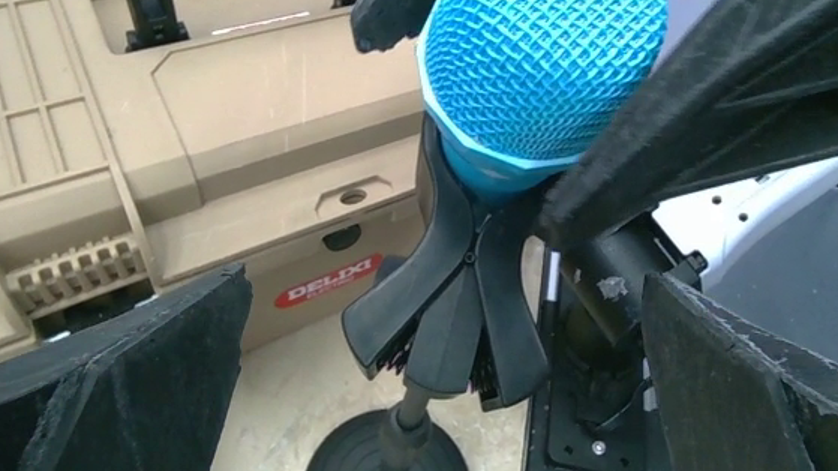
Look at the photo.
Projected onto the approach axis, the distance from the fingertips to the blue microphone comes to 1.3 centimeters.
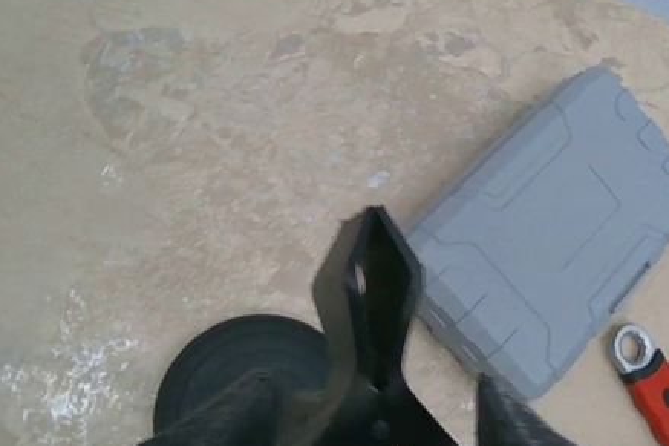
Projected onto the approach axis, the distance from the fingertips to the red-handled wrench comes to 14.9 centimeters.
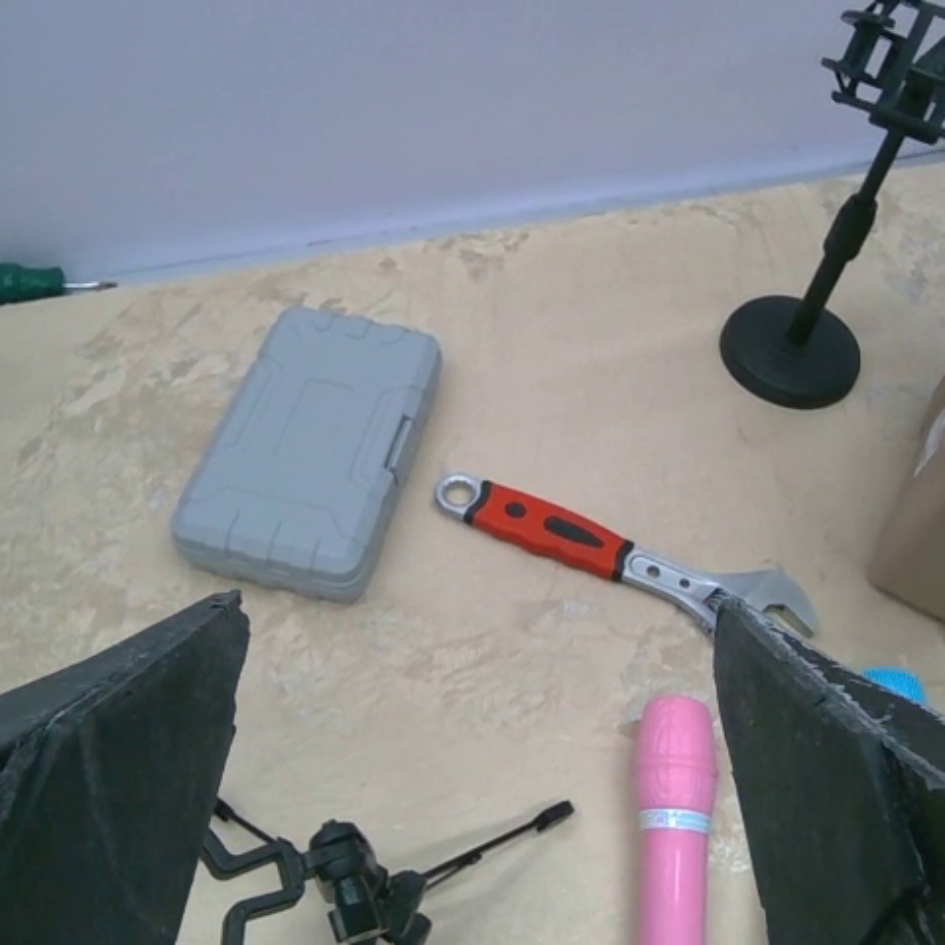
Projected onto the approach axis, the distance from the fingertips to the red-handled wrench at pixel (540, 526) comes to 25.9 centimeters.
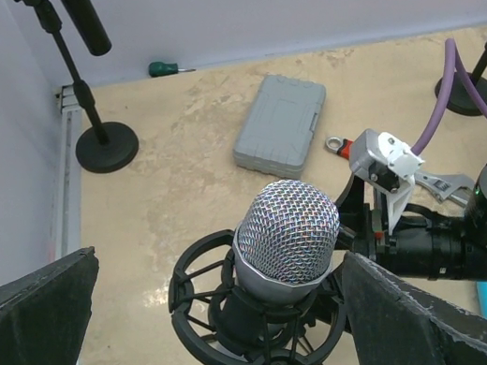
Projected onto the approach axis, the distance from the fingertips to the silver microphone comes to 2.1 centimeters.
